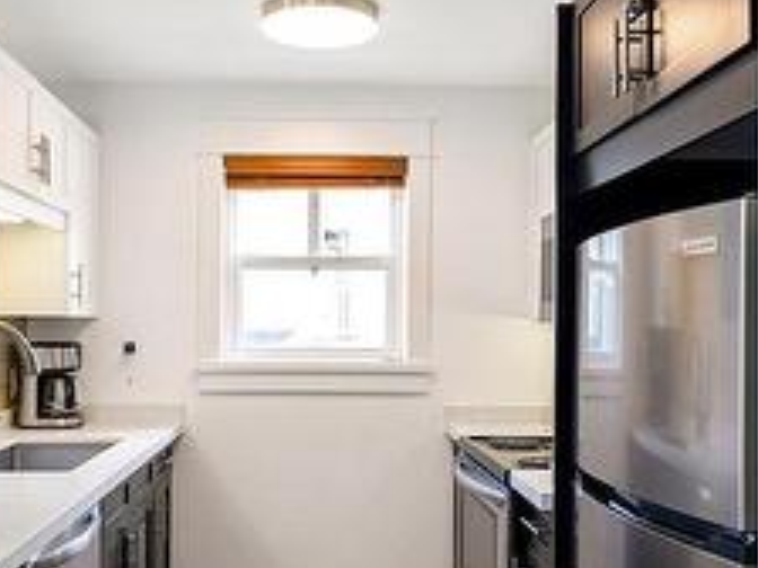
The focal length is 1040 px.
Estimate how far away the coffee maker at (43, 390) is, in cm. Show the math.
Edge pixels: (47, 341), (47, 428)
Actual span ≈ 35.7 cm
Span in pixels = 428 - 341 = 87 px
Distance = focal length * actual span / span in pixels = 1040 * 35.7 / 87 = 426.8 cm
